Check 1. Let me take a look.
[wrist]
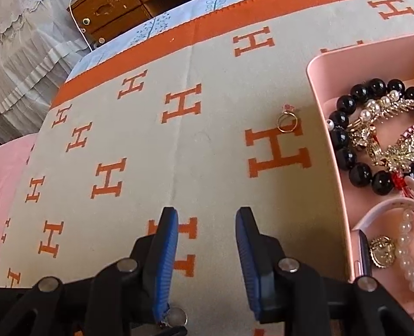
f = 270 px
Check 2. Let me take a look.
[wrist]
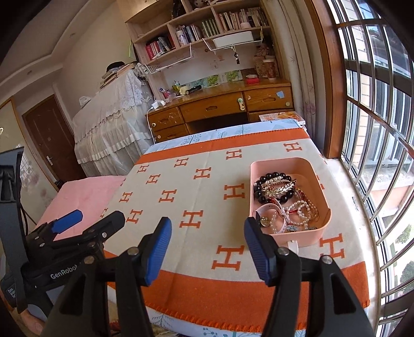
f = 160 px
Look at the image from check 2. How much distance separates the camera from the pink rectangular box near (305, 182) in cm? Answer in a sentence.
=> The camera is 28.6 centimetres from the pink rectangular box near (305, 182).
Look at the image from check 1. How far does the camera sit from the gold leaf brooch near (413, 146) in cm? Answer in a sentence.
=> The depth is 11.3 centimetres.
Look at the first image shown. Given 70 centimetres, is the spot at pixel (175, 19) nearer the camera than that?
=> Yes
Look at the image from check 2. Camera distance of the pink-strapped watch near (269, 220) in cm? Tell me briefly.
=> Estimated at 25.3 centimetres.
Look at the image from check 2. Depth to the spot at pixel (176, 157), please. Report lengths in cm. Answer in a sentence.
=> It's about 55.3 centimetres away.
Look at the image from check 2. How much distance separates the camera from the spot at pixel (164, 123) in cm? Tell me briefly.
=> Estimated at 123.3 centimetres.
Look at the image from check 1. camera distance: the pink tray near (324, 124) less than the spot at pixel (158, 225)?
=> No
